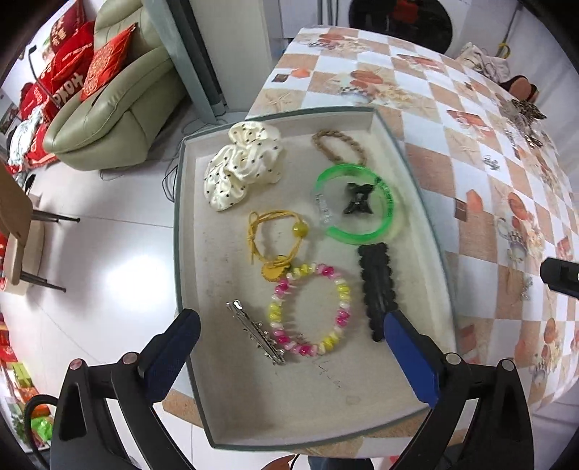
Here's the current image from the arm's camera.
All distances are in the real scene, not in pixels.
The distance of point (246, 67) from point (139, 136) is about fifty-three centimetres.
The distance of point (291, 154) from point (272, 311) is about sixteen centimetres.
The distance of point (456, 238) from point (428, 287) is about seven centimetres.
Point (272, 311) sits seventeen centimetres from the camera.
